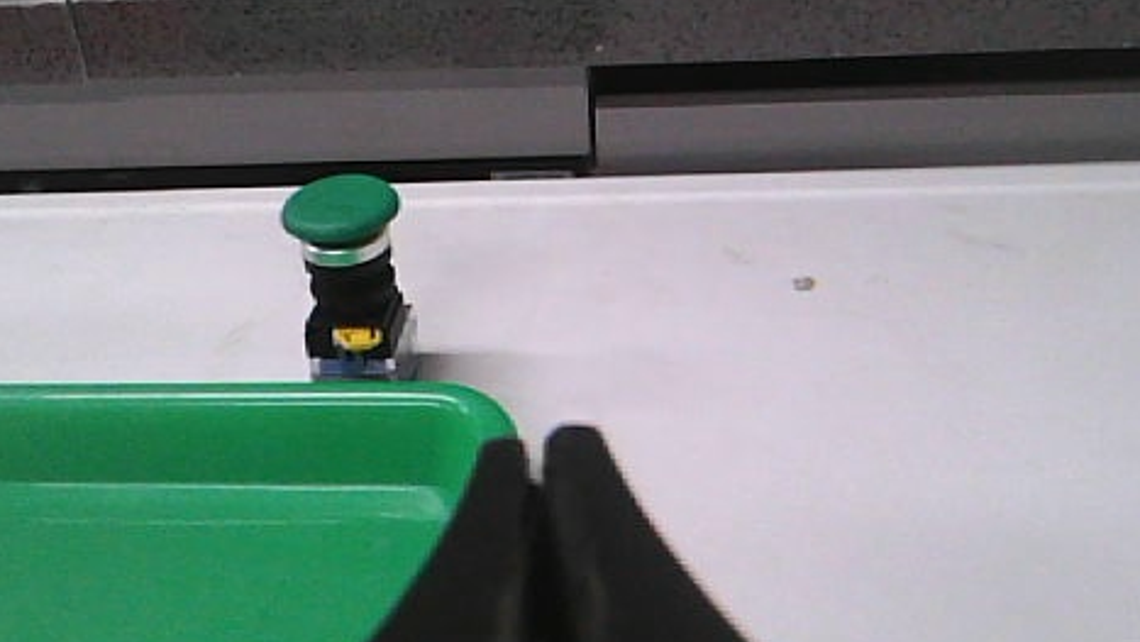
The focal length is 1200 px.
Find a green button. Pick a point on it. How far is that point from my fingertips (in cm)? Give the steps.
Where the fingertips would meet: pixel (560, 526), depth: about 11.7 cm
Green button: pixel (338, 211), depth: about 38.3 cm
Ahead = object depth - fingertip depth = 38.3 - 11.7 = 26.6 cm
Right of the fingertips: about -6.4 cm
Down from the fingertips: about -2.7 cm
Total distance = sqrt(ahead^2 + right^2 + down^2) = sqrt(26.6^2 + (-6.4)^2 + (-2.7)^2) = 27.5 cm
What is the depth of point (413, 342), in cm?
42.3
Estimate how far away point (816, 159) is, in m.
0.549
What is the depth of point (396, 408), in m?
0.375
